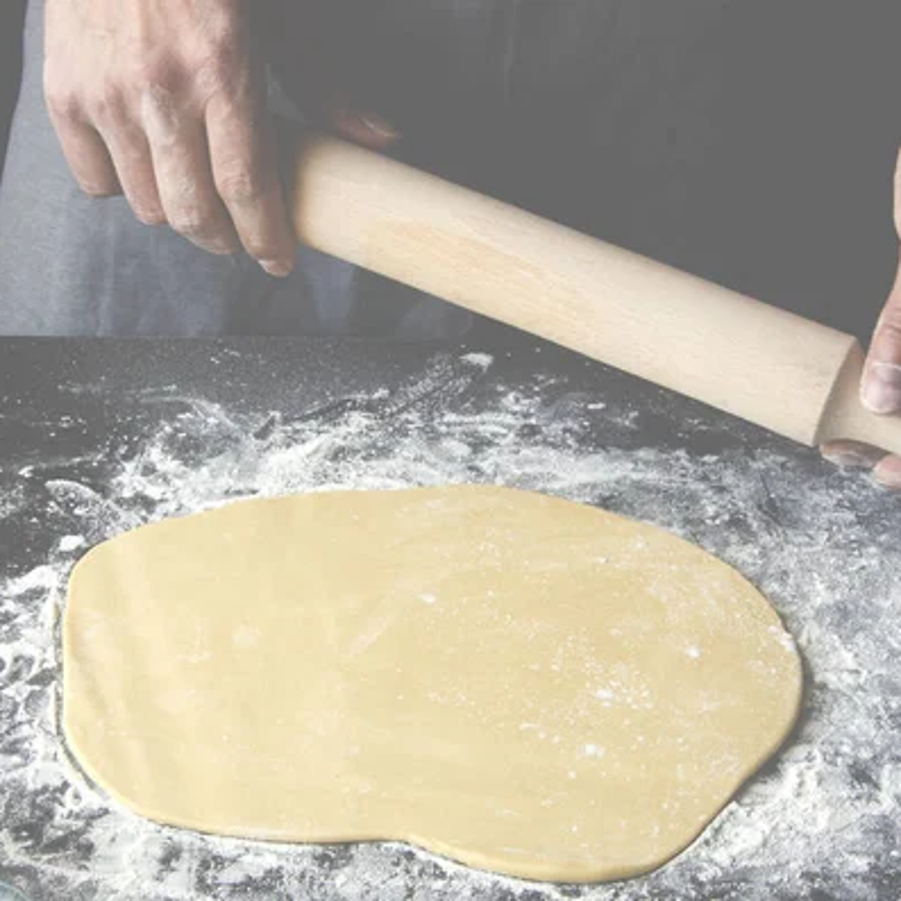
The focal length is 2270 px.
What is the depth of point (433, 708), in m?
0.871
